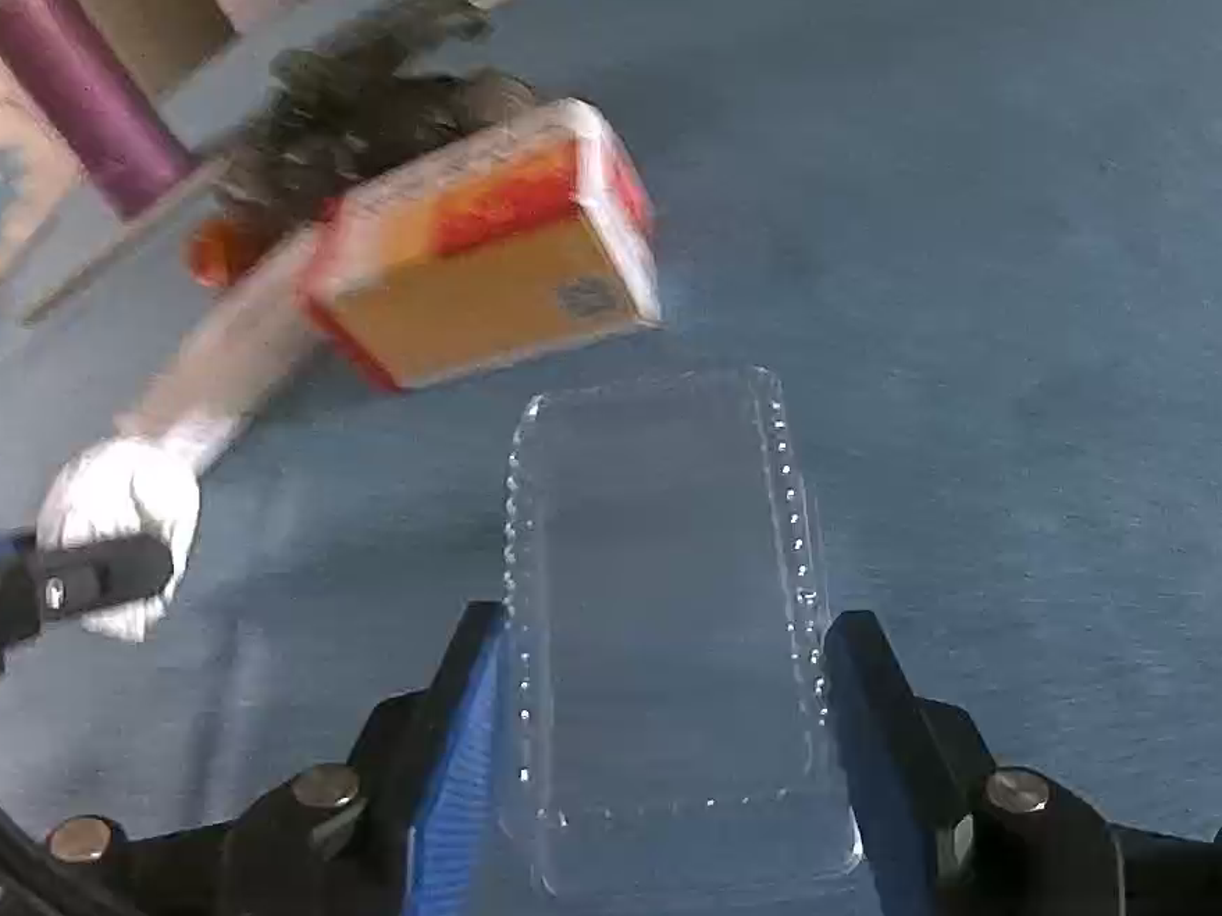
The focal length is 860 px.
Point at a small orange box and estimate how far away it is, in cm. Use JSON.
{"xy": [503, 243], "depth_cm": 20.9}
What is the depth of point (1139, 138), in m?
0.210
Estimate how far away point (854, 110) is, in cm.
25.8
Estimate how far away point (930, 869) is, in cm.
6.7
